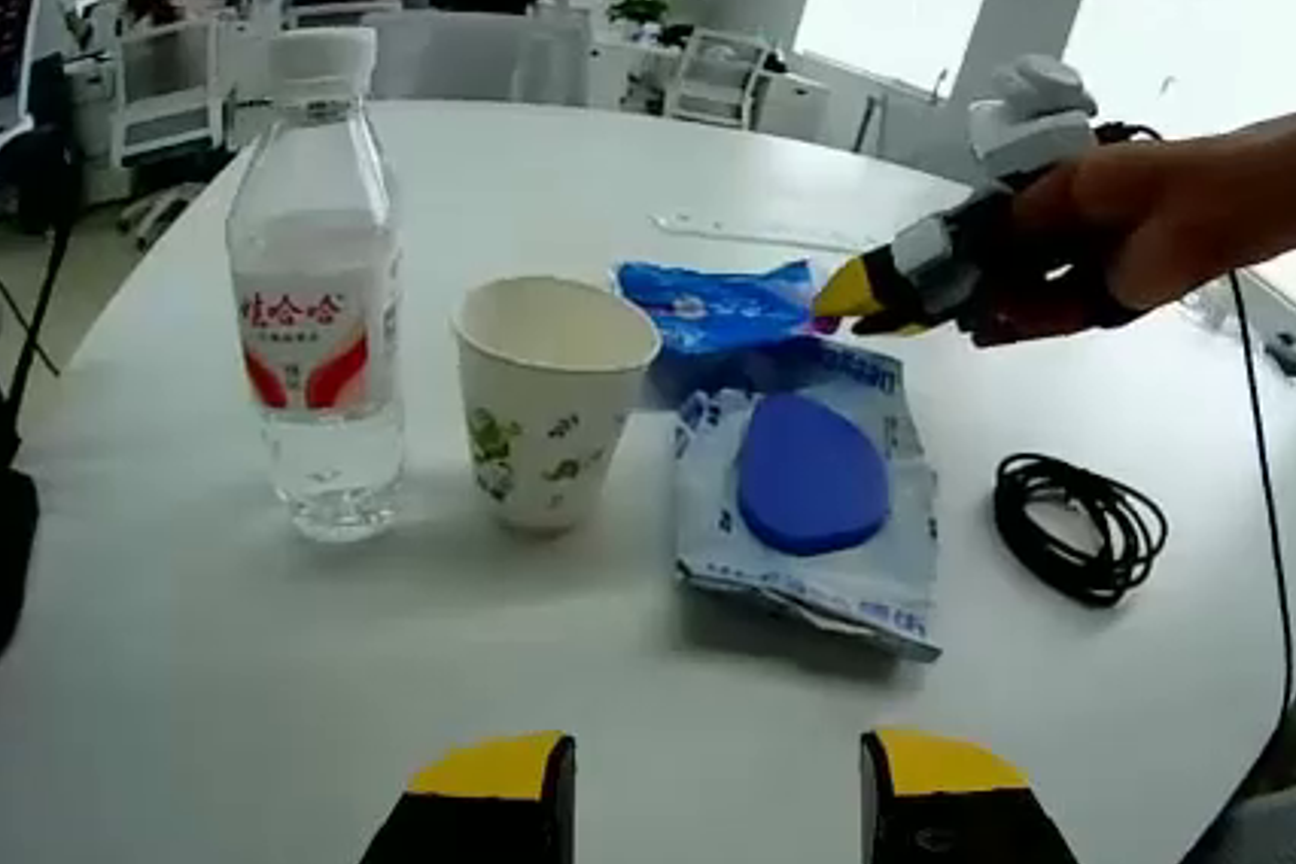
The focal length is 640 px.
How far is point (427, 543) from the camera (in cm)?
22.5
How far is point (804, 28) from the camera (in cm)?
393.3
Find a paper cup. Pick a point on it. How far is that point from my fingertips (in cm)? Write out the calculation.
Where the fingertips would meet: pixel (705, 705), depth ≈ 12.4 cm
Paper cup: pixel (521, 372), depth ≈ 19.0 cm
Ahead = object depth - fingertip depth = 19.0 - 12.4 = 6.6 cm
Right of the fingertips ≈ -5.8 cm
Down from the fingertips ≈ -7.6 cm
Distance = √(ahead² + right² + down²) = √(6.6² + (-5.8)² + (-7.6)²) = 11.6 cm
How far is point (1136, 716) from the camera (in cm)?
23.6
